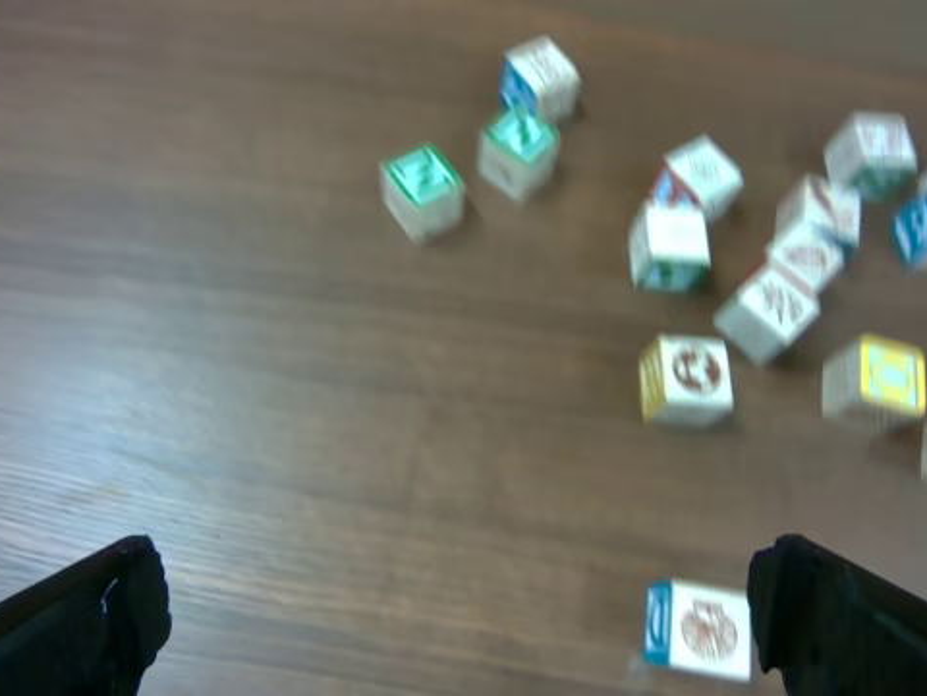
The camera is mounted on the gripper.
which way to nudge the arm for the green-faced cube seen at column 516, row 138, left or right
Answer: For the green-faced cube seen at column 516, row 138, it's right.
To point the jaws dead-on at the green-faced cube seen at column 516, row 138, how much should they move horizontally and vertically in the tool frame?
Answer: It's 25 millimetres to the right and 28 millimetres up.
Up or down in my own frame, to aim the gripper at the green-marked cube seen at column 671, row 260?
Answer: It's down in the gripper's frame.
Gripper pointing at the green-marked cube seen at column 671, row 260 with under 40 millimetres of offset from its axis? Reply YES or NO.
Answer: NO
